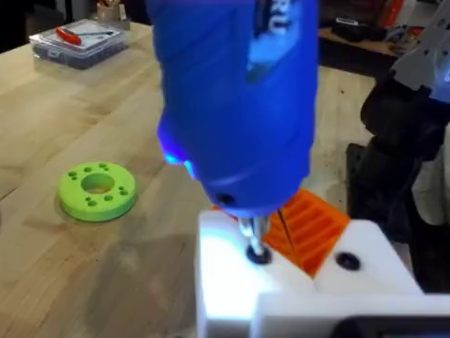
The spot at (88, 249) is 0.0 cm above the table.
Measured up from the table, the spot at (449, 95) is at 16.5 cm.
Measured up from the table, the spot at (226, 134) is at 23.3 cm.
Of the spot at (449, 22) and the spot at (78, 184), the spot at (449, 22) is higher.
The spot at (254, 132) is 23.5 cm above the table.
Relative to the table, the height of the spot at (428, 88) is 16.6 cm.
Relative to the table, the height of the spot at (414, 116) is 13.5 cm.
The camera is 28.0 cm above the table.
